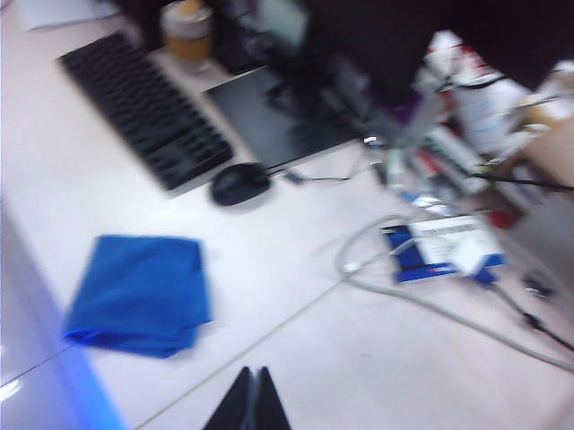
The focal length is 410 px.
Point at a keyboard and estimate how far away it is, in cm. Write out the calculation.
Pixel: (143, 107)
Opposite edges: (117, 133), (173, 83)
Size in the image = sqrt((173 - 117)^2 + (133 - 83)^2) = 75 px
Physical size: about 13.7 cm
Distance = focal length * physical size / size in the image = 410 * 13.7 / 75 = 74.9 cm
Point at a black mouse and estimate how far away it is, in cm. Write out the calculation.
Pixel: (237, 183)
Opposite edges: (209, 195), (266, 171)
Size in the image = sqrt((266 - 209)^2 + (195 - 171)^2) = 62 px
Physical size: about 10.4 cm
Distance = focal length * physical size / size in the image = 410 * 10.4 / 62 = 68.8 cm
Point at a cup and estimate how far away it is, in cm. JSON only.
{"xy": [186, 27], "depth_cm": 73.6}
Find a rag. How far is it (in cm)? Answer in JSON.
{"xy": [138, 291], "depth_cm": 53.9}
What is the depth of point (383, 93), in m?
0.488
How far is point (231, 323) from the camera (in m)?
0.558
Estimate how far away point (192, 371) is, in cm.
51.7
